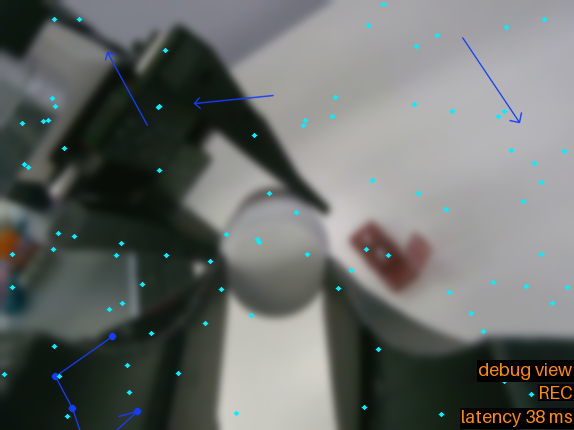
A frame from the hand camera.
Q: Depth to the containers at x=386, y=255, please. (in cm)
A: Roughly 40.8 centimetres
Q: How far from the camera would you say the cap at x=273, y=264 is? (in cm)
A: Roughly 13.2 centimetres
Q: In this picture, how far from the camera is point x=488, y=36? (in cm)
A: Roughly 48.1 centimetres
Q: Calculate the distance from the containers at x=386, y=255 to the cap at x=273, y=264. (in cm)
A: Roughly 30.1 centimetres
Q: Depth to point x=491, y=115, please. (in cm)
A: Roughly 43.8 centimetres
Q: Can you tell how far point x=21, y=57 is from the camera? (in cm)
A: Roughly 8.6 centimetres
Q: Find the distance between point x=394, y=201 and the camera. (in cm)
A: Roughly 45.3 centimetres
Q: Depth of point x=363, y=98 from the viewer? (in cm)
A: Roughly 53.6 centimetres
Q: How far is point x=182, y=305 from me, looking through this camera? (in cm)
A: Roughly 9.2 centimetres
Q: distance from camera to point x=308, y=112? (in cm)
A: Roughly 57.6 centimetres
